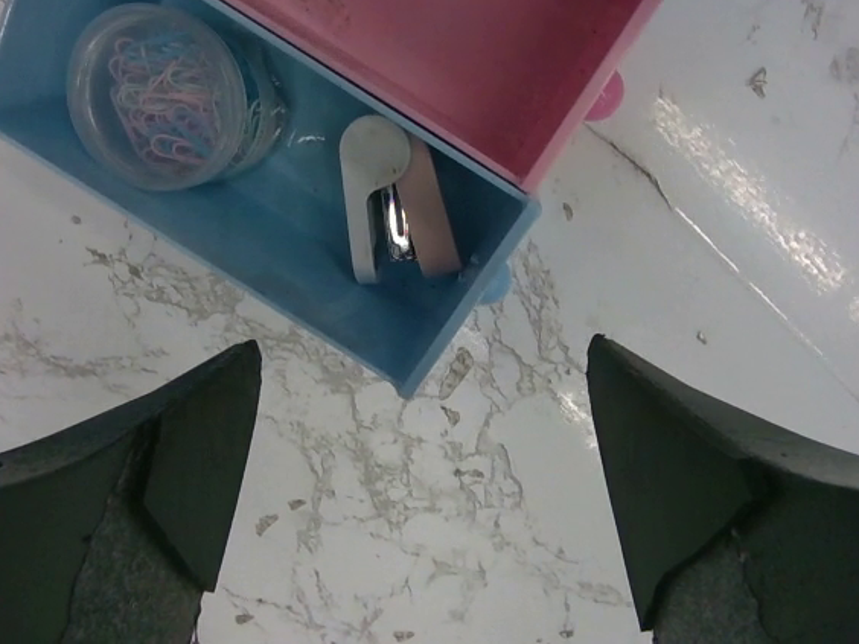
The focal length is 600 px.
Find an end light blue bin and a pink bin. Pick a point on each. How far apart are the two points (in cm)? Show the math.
End light blue bin: pixel (270, 226), depth ≈ 24.0 cm
Pink bin: pixel (486, 23), depth ≈ 22.7 cm
Offset in the image plane ≈ 11.5 cm
Depth offset = 24.0 − 22.7 = 1.3 cm
Straight-line distance = √(offset in the image plane² + depth offset²) = √(11.5² + 1.3²) = 11.6 cm
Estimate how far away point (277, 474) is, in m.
0.289
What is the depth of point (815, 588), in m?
0.062
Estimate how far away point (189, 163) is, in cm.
20.6
